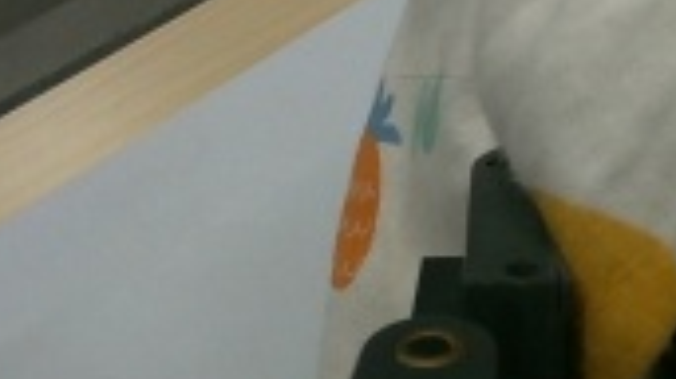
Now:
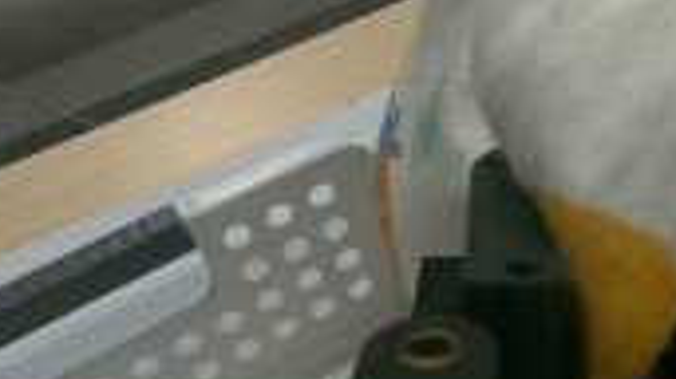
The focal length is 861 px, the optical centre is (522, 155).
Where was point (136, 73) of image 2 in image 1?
out of view
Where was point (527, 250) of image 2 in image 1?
on the gripper
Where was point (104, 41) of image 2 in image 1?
out of view
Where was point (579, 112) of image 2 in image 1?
moved
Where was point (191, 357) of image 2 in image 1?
out of view
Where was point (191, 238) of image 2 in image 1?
out of view
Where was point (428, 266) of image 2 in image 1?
on the gripper
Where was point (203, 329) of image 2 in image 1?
out of view
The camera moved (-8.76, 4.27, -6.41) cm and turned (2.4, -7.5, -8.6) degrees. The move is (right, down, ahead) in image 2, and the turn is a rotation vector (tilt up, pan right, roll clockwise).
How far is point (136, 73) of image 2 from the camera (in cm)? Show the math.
In image 1: out of view, so can't triangulate
Estimated depth ≈ 174.9 cm
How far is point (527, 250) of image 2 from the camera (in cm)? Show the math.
In image 1: it moves with the camera, so can't triangulate
Estimated depth ≈ 8.1 cm
